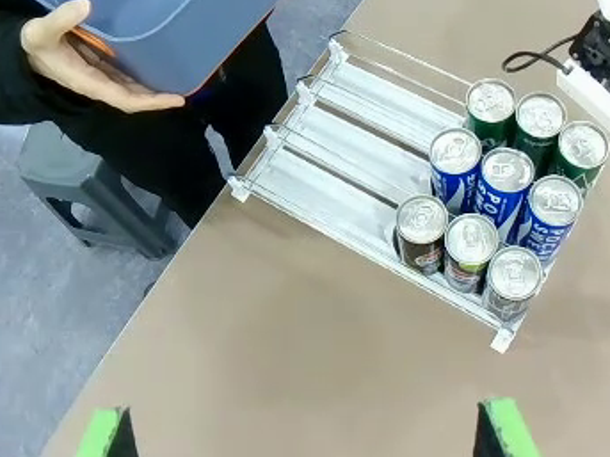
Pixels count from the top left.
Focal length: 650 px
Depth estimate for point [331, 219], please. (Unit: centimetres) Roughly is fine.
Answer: 75 cm
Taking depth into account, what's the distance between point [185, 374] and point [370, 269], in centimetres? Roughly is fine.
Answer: 25 cm
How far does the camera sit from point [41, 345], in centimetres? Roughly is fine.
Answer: 174 cm
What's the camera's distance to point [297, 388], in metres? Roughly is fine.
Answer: 0.70 m
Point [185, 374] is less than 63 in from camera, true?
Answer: yes
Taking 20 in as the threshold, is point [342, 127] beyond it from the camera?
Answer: yes
